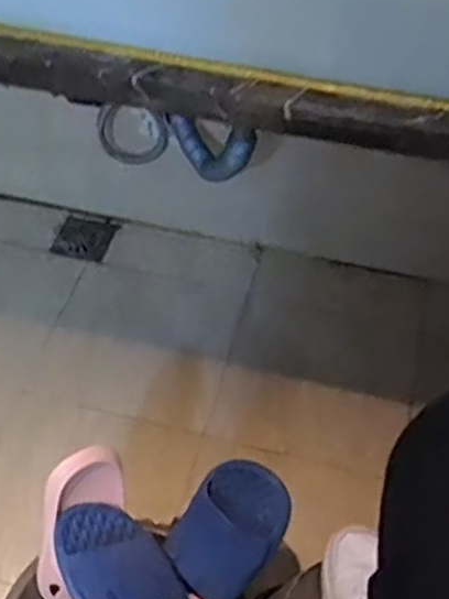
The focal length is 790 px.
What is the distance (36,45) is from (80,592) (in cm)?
49.9

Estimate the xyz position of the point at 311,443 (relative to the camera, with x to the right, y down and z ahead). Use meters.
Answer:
(0.128, 0.214, 1.163)

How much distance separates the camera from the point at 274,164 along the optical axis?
1316 millimetres

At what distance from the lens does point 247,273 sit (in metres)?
1.434

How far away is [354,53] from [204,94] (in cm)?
19.4

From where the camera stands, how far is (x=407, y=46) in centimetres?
68.7

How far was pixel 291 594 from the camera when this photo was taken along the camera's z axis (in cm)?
84.1

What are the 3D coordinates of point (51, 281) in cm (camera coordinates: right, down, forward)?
(-30.8, -3.0, 138.6)

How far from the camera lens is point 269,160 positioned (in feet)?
4.322

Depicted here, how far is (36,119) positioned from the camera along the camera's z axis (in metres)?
1.367

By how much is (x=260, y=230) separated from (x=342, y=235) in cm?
14.9

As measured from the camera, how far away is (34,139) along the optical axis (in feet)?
4.594

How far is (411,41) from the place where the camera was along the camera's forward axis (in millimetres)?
680

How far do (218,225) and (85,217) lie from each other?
0.259 m

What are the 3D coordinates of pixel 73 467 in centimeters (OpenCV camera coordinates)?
(-15.2, 16.8, 77.2)

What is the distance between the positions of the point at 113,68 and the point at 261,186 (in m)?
0.736

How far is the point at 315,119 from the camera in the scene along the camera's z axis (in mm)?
611
